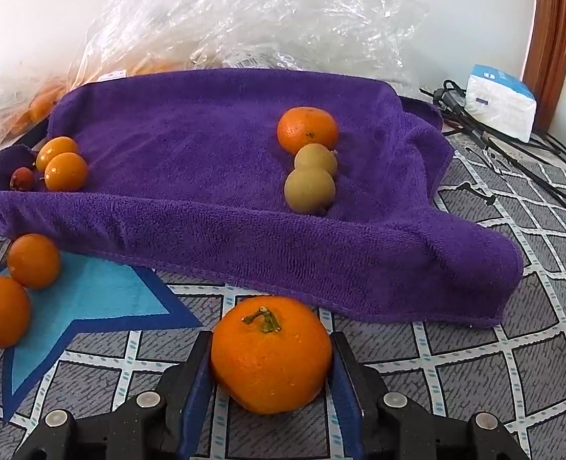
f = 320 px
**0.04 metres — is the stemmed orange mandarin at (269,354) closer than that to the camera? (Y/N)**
N

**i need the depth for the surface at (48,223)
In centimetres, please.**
14.5

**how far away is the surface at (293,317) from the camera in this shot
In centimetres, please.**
9.9

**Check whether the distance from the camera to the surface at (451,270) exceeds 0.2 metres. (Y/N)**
N

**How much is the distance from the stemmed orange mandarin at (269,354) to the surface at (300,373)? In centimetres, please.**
1.1

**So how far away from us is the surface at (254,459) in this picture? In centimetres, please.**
8.7

